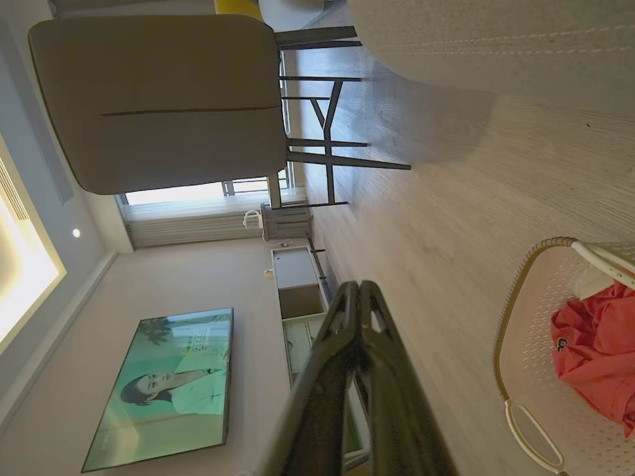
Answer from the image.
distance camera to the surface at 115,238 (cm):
395
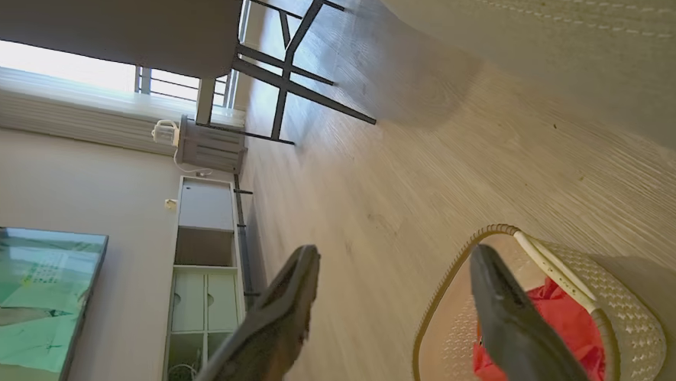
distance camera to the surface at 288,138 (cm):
216
